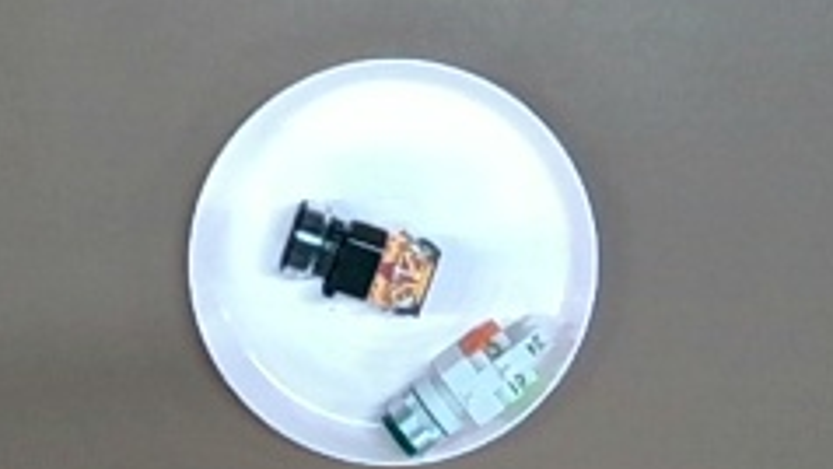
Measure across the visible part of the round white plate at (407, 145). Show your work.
Physical span: about 18.3 cm
Edge pixels: (190, 262), (596, 262)
Span in the image = 596 - 190 = 406 px
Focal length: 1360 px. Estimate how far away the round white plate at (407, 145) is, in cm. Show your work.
Distance from the camera = focal length * physical span / span in the image = 1360 * 18.3 / 406 = 61.3 cm
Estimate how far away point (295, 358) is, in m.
0.629
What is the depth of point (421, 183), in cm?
62.1
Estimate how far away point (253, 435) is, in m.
0.636
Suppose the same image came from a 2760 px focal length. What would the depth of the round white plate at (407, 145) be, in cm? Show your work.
Distance from the camera = focal length * physical span / span in the image = 2760 * 18.3 / 406 = 124.4 cm
